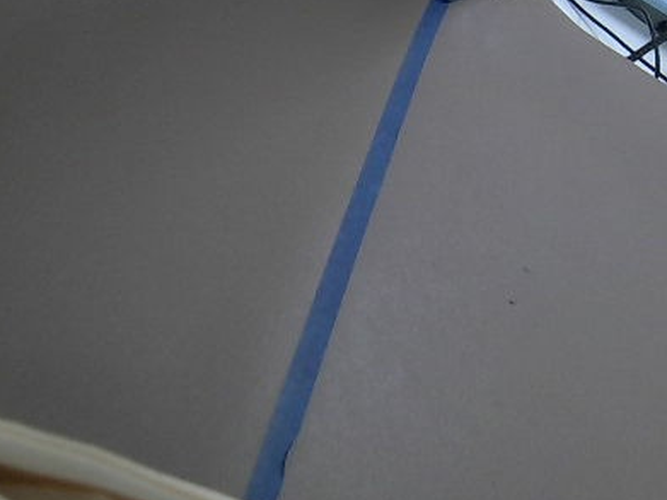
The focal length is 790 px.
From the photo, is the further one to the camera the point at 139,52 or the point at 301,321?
the point at 139,52

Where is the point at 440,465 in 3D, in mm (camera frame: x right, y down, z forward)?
(37, 74, 269)

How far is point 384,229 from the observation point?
314 millimetres

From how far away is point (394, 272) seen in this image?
0.304 metres

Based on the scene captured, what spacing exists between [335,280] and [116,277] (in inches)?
3.08

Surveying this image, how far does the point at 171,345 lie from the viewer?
25.0cm

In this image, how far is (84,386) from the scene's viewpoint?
23.2 centimetres

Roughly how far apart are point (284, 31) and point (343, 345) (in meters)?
0.149

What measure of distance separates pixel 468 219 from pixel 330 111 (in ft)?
0.245

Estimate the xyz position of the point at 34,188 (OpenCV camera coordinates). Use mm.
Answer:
(-96, -20, 258)

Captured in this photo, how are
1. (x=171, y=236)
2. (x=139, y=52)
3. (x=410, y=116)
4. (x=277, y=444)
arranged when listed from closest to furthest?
1. (x=277, y=444)
2. (x=171, y=236)
3. (x=139, y=52)
4. (x=410, y=116)

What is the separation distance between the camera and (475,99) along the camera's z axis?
382 mm

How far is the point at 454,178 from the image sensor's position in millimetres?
346

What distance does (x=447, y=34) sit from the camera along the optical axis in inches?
15.67

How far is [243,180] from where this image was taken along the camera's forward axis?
29.5 cm

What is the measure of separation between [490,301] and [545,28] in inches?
7.78

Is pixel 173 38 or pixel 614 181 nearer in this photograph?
pixel 173 38

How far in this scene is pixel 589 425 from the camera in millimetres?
307

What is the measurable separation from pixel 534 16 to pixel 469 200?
15.5 centimetres

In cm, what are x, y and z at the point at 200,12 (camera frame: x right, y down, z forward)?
(-5.5, -9.8, 33.1)

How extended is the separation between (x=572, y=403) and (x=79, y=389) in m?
0.186

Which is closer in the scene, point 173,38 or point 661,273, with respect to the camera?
point 173,38

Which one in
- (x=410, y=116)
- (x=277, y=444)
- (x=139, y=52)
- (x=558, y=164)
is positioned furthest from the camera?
(x=558, y=164)
